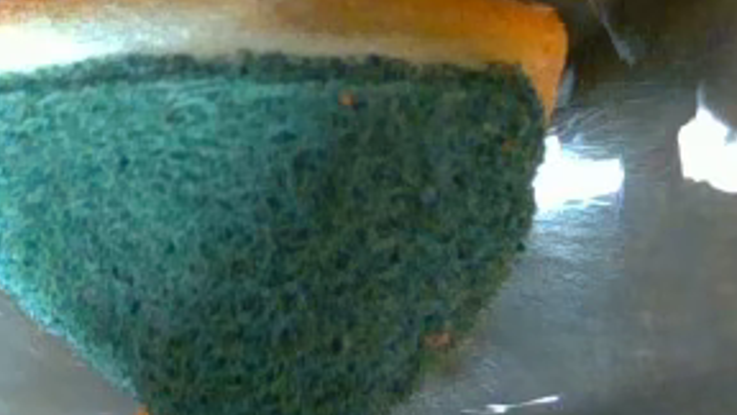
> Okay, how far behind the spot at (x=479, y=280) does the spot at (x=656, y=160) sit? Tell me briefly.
Just about 0.032 metres.
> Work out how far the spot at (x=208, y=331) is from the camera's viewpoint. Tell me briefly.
It's roughly 0.069 metres from the lens.
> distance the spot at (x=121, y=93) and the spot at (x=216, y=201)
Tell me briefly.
I'd say 0.011 metres.
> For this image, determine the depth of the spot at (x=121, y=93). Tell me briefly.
That's 0.064 metres.
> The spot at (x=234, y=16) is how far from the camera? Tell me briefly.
It's about 0.068 metres away.
